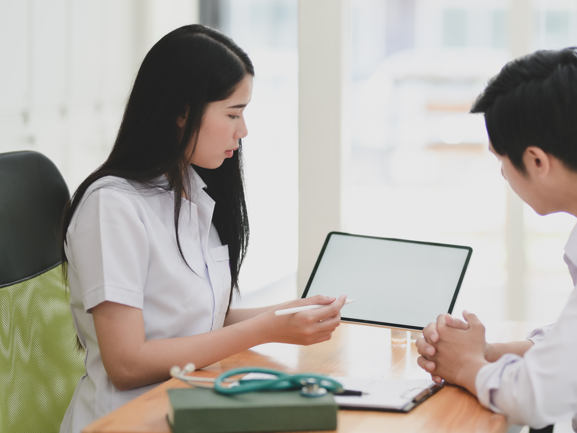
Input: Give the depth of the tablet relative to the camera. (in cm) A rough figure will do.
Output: 203 cm.
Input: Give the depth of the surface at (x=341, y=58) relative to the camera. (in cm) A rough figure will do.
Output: 303 cm.
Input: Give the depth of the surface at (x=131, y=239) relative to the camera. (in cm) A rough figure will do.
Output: 183 cm.
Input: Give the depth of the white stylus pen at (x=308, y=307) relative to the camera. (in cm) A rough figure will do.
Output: 188 cm.
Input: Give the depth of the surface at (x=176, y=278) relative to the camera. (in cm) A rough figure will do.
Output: 190 cm.
